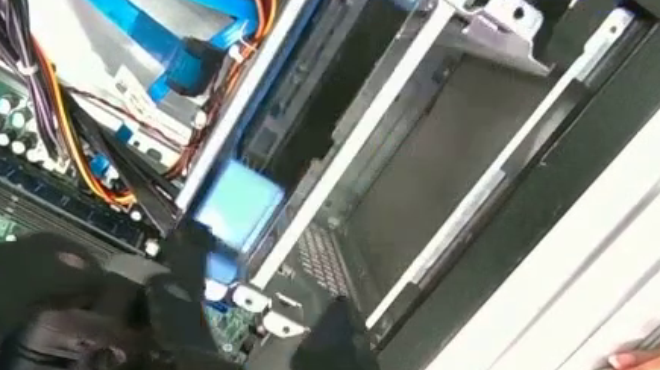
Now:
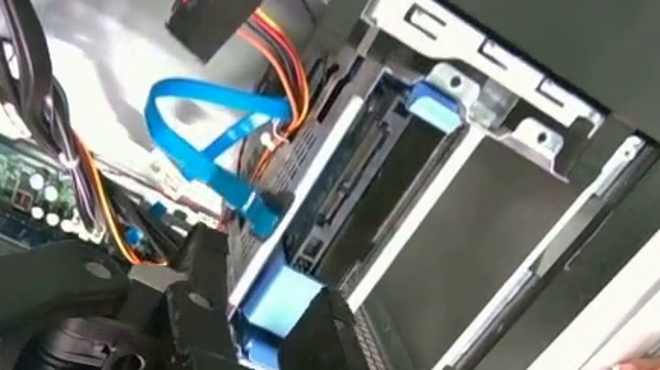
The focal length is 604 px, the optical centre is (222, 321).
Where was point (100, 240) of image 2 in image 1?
[65, 171]
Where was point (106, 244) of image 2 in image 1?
[72, 177]
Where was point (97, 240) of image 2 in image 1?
[62, 170]
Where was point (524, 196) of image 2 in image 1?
[506, 112]
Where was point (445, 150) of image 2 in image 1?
[410, 30]
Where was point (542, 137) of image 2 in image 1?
[519, 12]
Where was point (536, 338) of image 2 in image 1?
[508, 250]
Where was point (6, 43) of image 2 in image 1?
out of view
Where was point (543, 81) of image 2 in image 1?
out of view
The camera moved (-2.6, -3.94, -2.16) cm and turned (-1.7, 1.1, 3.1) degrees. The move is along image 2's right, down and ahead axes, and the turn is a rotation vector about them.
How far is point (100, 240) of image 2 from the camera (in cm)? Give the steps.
In image 1: (65, 171)
Lens distortion: small
Corrected for the turn = (65, 171) rotated by (1.7, -1.1, -3.1) degrees = (43, 160)
Parallax in y = 160 − 240 = -80 px
Pixels from centre = 160 − 321 = -161 px
Depth = (focal length × move down − pixels from centre × move ahead) ÷ parallax = (604 × (-3.94) − (-161) × (-2.16)) ÷ (-80) = (-2379.76 − 347.76) ÷ (-80) = -2727.52 ÷ (-80) = 34.1 cm
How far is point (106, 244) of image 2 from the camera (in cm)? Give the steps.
In image 1: (72, 177)
Lens distortion: small
Corrected for the turn = (72, 177) rotated by (1.7, -1.1, -3.1) degrees = (50, 166)
Parallax in y = 166 − 244 = -78 px
Pixels from centre = 166 − 321 = -155 px
Depth = (focal length × move down − pixels from centre × move ahead) ÷ parallax = (604 × (-3.94) − (-155) × (-2.16)) ÷ (-78) = (-2379.76 − 334.8) ÷ (-78) = -2714.56 ÷ (-78) = 34.8 cm
